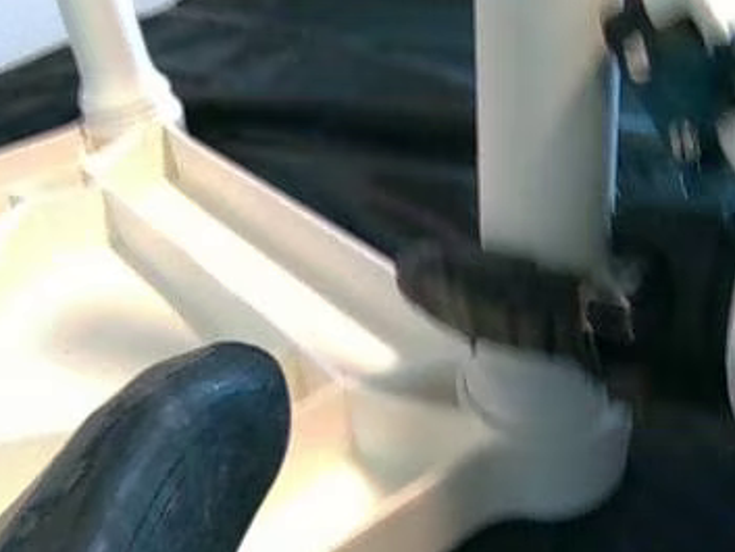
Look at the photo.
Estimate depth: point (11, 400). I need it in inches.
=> About 12.2 inches.
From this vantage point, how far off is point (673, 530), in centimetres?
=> It's roughly 22.8 centimetres from the lens.
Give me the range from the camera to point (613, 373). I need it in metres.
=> About 0.215 metres.
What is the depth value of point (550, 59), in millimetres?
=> Roughly 193 millimetres.
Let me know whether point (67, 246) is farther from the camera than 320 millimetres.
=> yes
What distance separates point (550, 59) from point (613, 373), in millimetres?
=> The distance is about 82 millimetres.
